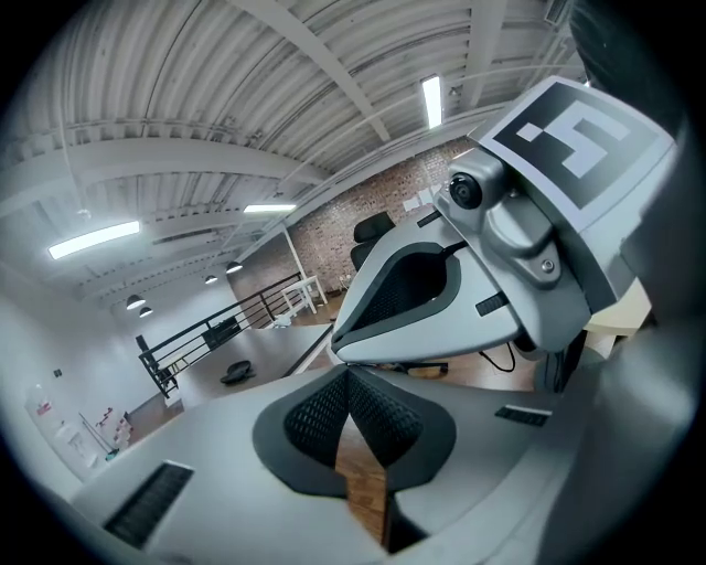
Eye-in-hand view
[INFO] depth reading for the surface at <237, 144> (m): 1.7
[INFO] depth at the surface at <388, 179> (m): 3.3
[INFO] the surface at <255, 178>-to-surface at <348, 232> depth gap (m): 1.5
